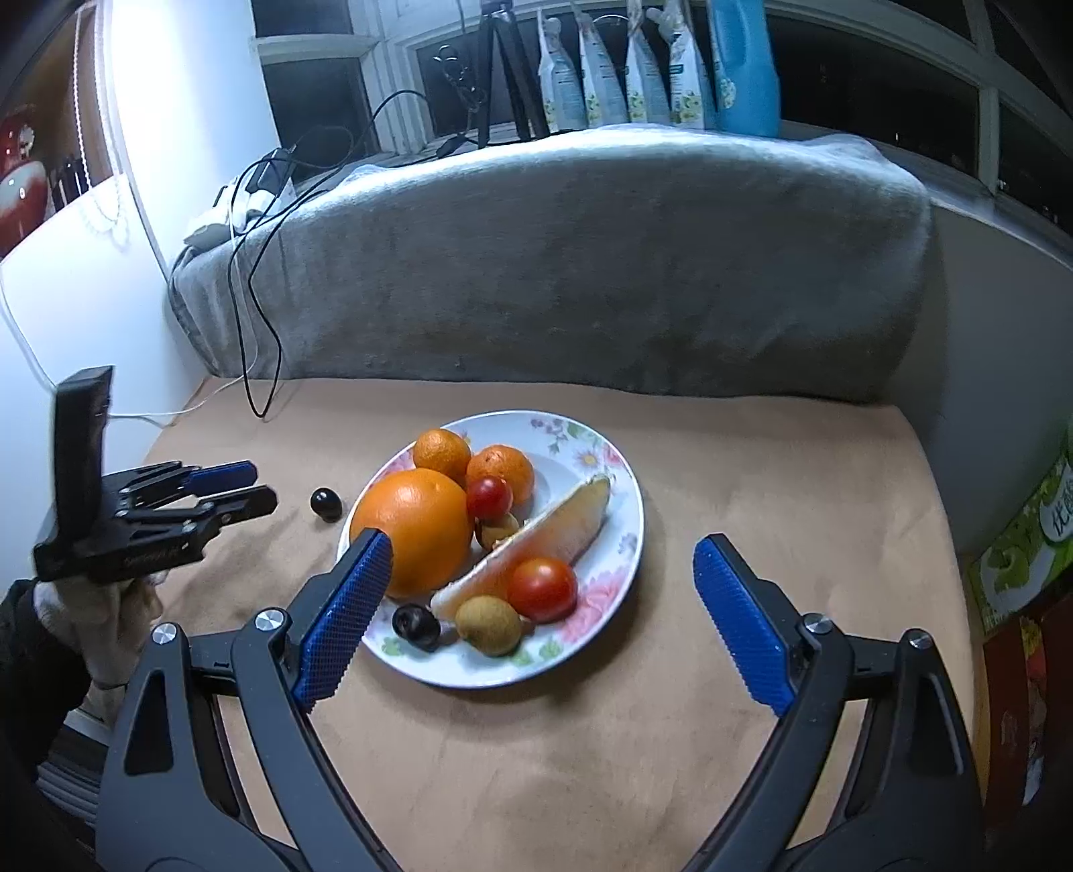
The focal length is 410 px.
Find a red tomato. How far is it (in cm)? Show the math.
Position in the image: (542, 591)
Edges: (507, 590), (577, 590)
Size in pixels = 577 − 507 = 70 px
Physical size ≈ 3.2 cm
Distance from the camera = focal length × physical size / size in pixels = 410 × 3.2 / 70 = 18.7 cm
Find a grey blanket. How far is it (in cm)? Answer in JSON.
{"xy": [631, 258], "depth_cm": 24.6}
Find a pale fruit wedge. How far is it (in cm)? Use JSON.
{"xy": [568, 525], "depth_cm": 20.2}
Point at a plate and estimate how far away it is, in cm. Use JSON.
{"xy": [568, 452], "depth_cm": 25.4}
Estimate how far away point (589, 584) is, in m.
0.189
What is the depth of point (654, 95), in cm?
43.2
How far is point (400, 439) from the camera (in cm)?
32.4
